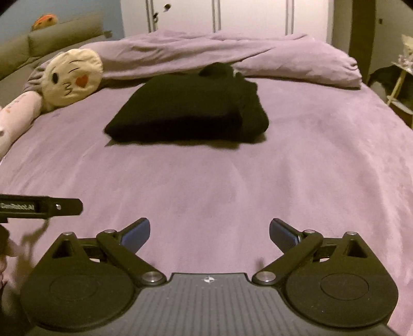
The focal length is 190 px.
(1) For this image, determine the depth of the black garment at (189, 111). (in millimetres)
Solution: 299 mm
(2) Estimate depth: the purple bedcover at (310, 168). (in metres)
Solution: 0.260 m
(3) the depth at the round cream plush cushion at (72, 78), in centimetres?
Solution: 55.6 cm
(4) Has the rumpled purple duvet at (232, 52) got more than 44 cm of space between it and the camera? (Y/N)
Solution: Y
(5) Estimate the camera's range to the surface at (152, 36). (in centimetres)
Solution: 61.2 cm
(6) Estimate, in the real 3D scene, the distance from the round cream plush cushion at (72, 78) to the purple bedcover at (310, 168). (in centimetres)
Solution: 85.1 cm
